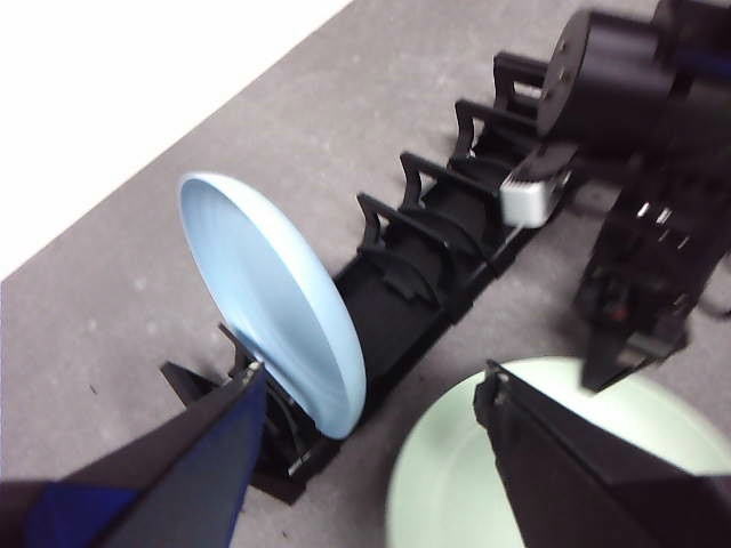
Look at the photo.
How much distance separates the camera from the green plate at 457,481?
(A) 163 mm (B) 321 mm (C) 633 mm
B
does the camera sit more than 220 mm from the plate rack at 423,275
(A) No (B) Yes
B
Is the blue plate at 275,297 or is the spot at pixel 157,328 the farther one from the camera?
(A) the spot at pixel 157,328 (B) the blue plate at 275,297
A
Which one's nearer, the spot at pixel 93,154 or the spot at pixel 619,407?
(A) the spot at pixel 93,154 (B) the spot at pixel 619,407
B
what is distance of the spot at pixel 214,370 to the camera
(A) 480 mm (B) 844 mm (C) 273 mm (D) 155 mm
A
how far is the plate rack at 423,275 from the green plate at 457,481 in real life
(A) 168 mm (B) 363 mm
A
